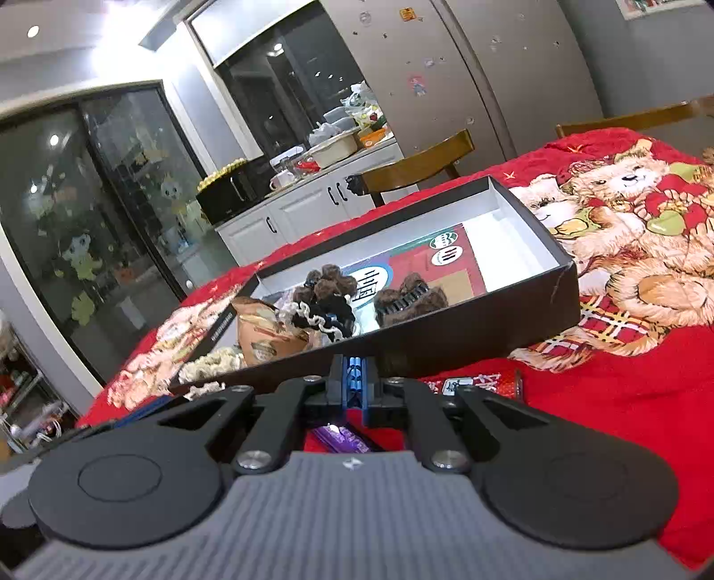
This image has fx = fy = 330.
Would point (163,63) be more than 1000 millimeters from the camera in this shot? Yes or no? Yes
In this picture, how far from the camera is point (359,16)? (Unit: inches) Roughly 39.1 inches
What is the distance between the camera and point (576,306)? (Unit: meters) Roughly 0.149 meters
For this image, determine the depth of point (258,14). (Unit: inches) Roughly 64.8 inches
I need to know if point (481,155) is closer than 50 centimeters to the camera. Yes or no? No
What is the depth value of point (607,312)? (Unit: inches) Roughly 5.9 inches
